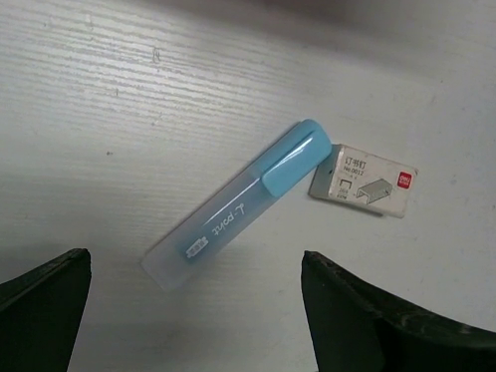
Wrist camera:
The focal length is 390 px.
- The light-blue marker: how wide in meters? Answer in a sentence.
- From the image, the width of the light-blue marker is estimated at 0.024 m.
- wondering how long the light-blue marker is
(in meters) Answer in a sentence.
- The estimated length of the light-blue marker is 0.119 m.
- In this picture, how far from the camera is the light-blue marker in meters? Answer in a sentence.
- The distance from the camera to the light-blue marker is 0.203 m.
